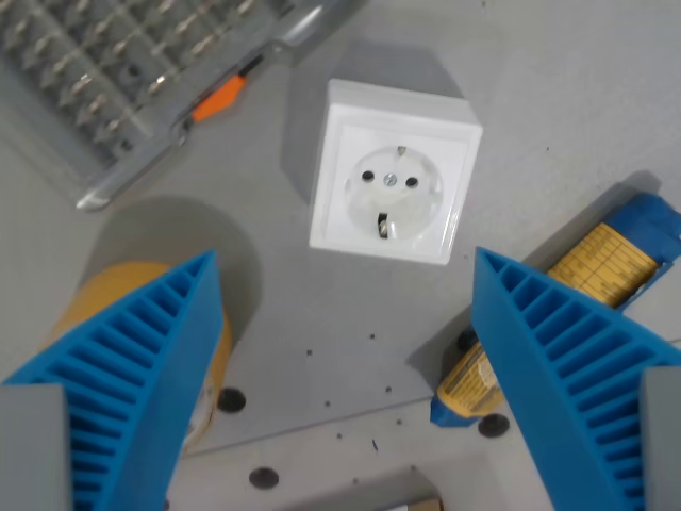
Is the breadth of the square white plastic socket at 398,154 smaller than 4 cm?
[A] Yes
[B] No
[B] No

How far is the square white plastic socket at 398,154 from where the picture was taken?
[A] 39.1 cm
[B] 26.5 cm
[B] 26.5 cm

